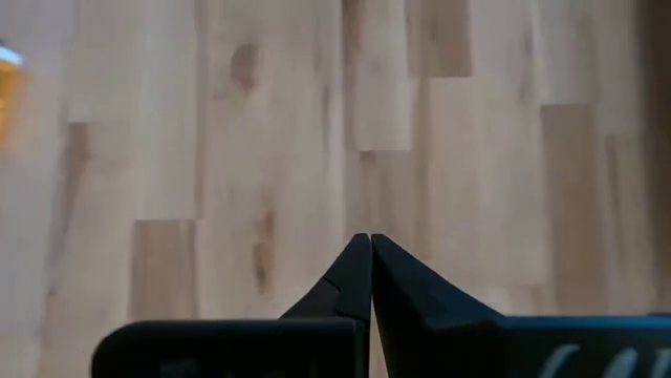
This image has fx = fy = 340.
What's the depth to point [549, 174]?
22.4 cm
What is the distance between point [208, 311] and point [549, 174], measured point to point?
23.6 cm
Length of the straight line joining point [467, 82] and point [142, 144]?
21.7 cm
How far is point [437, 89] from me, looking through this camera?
22.8 cm
